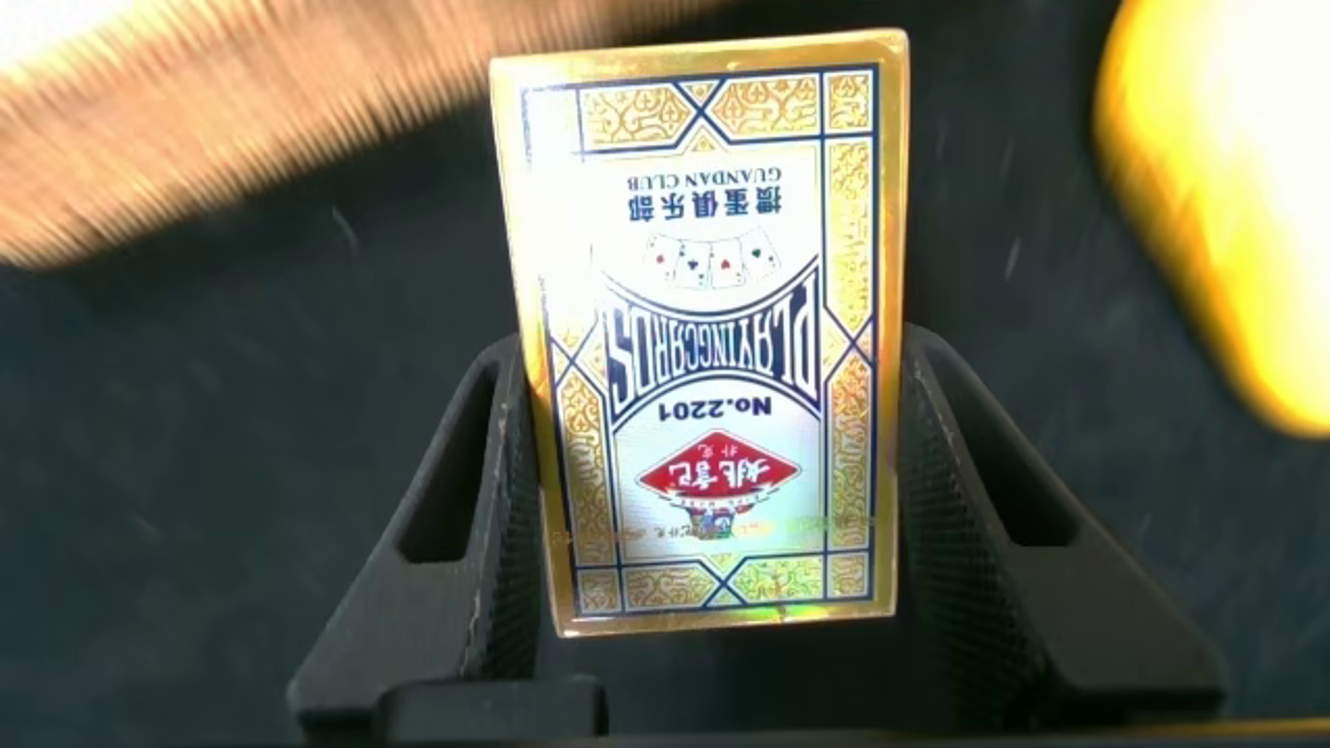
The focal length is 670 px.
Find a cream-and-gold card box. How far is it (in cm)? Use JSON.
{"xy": [703, 156], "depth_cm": 8.9}
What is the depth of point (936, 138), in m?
0.18
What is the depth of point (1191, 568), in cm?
17.8
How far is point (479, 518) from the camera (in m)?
0.08
